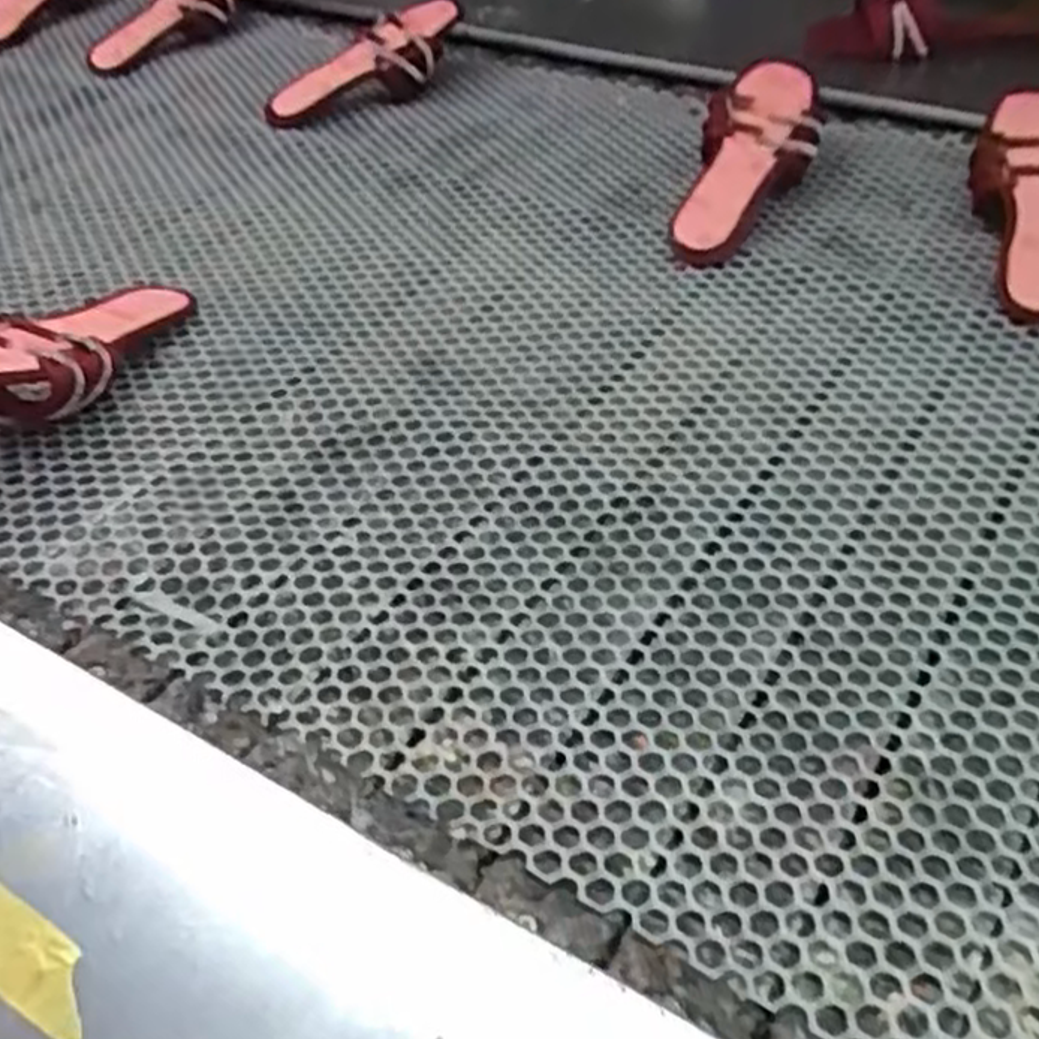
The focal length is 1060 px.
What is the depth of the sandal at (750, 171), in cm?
88.6
